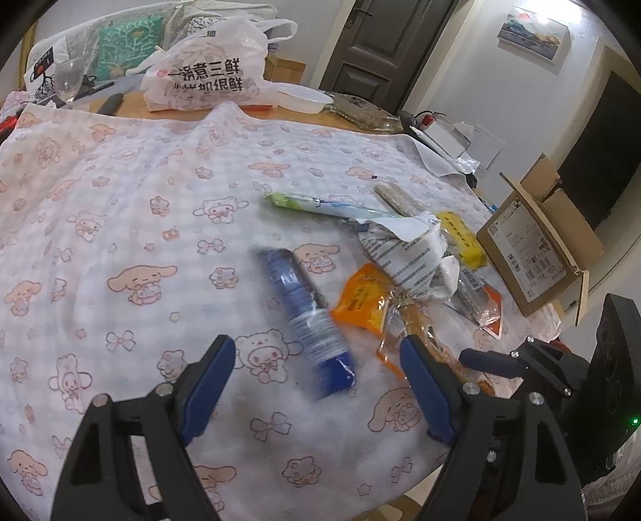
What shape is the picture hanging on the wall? The picture is rectangular.
How far from the camera would you say the patterned cloth at x=114, y=222 is? Use a full sentence. The distance between the lens and the patterned cloth at x=114, y=222 is 146 millimetres.
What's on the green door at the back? The door is dark brown, not green.
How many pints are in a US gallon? Eight pints
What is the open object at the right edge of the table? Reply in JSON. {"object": "cardboard box"}
